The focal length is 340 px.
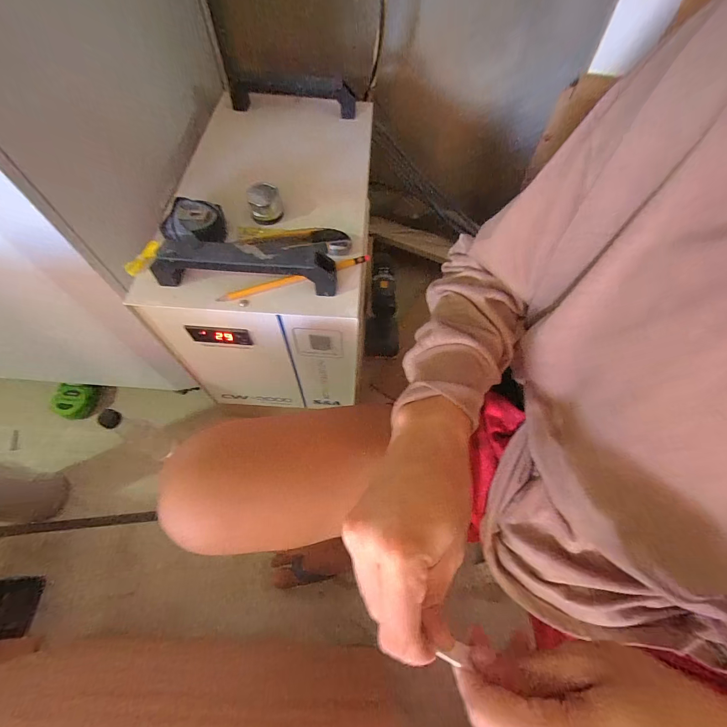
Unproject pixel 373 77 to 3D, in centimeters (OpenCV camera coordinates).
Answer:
(2.1, -57.3, 68.7)

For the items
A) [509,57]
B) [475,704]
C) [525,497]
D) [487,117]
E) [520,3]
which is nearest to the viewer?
[475,704]

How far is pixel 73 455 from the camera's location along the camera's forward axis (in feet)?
2.456

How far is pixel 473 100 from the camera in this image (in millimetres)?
817

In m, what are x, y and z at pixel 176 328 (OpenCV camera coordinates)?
(-0.235, -0.044, 0.431)

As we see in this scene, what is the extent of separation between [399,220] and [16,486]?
1088 mm

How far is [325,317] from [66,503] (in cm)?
73.3

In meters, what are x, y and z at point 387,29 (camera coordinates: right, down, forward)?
(0.047, -0.648, 0.664)

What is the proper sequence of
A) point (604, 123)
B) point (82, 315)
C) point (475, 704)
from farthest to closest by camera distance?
point (82, 315)
point (604, 123)
point (475, 704)

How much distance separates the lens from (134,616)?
59.2 cm

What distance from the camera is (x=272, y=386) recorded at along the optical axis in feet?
1.901

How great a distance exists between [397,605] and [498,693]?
0.076 m

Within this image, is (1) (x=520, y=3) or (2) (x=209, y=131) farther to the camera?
(1) (x=520, y=3)

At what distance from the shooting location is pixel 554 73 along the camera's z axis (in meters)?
0.822

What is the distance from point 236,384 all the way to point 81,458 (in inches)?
18.33

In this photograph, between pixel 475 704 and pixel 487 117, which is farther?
pixel 487 117

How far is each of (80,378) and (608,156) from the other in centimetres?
88.6

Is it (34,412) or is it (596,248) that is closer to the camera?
(596,248)

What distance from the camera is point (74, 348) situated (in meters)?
0.588

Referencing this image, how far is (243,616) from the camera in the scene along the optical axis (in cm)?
60.7

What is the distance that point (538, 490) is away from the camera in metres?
0.359

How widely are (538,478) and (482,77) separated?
0.876 meters

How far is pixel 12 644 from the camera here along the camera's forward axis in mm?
563
